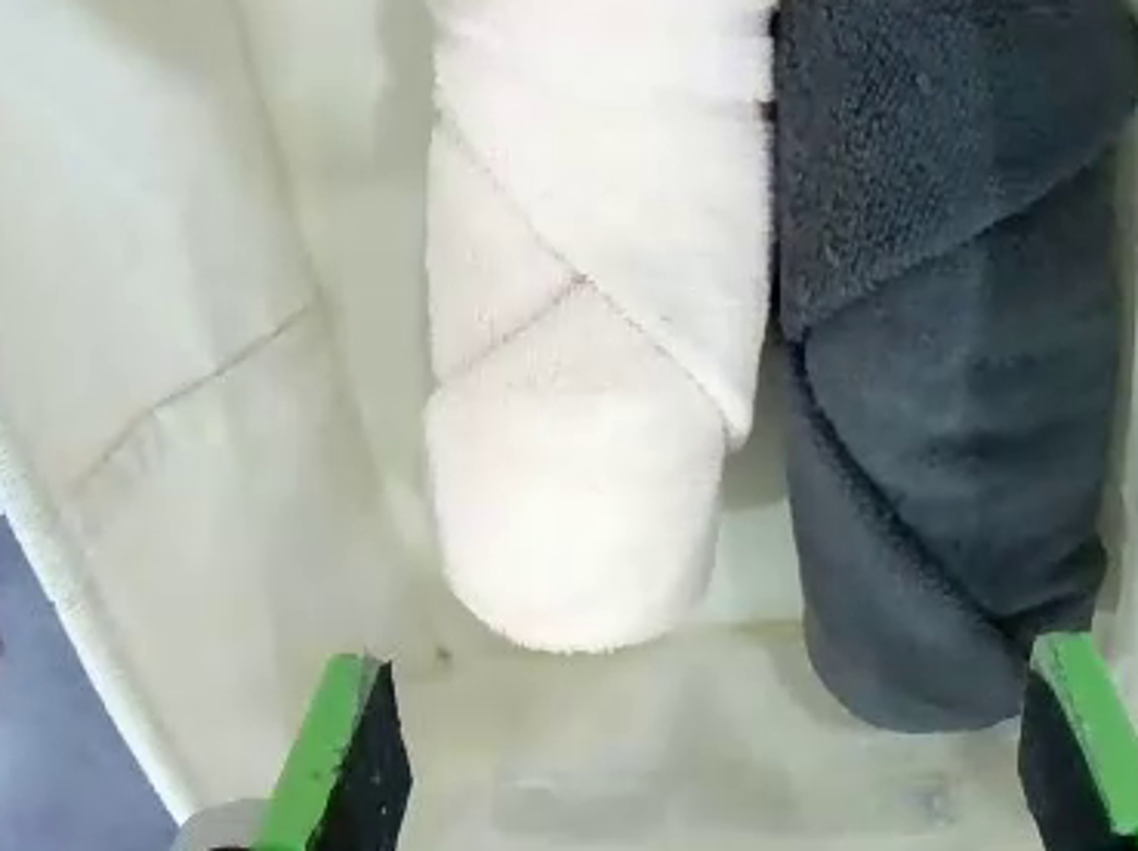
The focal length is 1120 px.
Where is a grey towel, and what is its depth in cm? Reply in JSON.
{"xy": [960, 69], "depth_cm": 20.1}
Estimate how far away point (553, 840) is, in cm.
28.5
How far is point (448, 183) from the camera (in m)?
0.235
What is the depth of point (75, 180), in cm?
20.4
